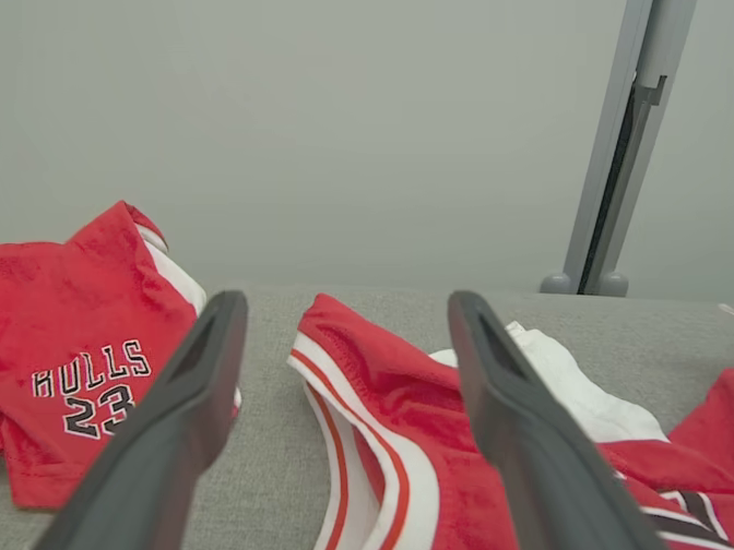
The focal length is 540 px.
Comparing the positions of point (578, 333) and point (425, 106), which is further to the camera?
point (425, 106)

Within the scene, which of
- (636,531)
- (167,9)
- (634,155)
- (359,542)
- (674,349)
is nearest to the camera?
(636,531)

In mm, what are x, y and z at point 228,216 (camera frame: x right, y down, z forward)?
(-181, -76, 704)

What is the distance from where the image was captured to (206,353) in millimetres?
86

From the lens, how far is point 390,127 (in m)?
0.66

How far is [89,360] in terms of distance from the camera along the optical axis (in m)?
0.28

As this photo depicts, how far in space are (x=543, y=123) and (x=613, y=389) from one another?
433 millimetres

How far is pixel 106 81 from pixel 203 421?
2.211 feet

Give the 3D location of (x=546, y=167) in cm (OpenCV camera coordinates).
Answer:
(22.5, -13.4, 67.4)

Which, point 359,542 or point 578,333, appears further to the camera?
point 578,333

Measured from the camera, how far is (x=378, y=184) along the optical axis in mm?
685

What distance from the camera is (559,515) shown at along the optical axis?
0.06 m

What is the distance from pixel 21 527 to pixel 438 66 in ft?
1.93

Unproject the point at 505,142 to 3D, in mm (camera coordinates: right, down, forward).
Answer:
(169, -162, 662)

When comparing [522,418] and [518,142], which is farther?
[518,142]

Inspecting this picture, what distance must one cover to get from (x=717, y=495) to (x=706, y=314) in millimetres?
254

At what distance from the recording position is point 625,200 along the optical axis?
0.70 meters

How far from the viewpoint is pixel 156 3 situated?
603 mm

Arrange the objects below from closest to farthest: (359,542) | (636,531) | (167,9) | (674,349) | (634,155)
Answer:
(636,531) < (359,542) < (674,349) < (167,9) < (634,155)

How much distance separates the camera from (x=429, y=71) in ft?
2.07

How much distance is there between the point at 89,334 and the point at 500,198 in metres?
0.53

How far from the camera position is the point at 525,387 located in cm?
7.9

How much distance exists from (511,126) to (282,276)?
1.161 ft
